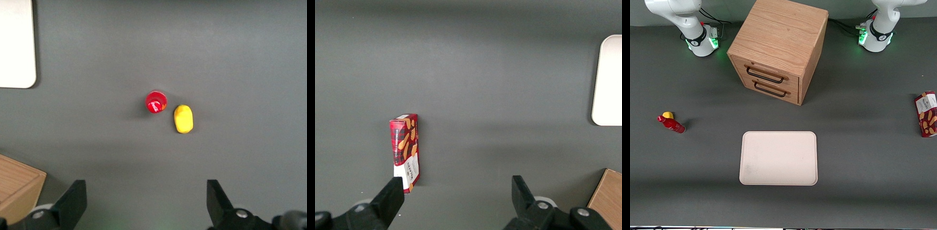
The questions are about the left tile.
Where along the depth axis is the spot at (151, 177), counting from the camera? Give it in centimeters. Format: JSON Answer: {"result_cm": 63.2}
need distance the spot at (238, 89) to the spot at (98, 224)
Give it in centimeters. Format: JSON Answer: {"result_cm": 61.0}
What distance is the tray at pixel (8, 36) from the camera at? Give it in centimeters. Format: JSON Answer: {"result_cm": 57.1}
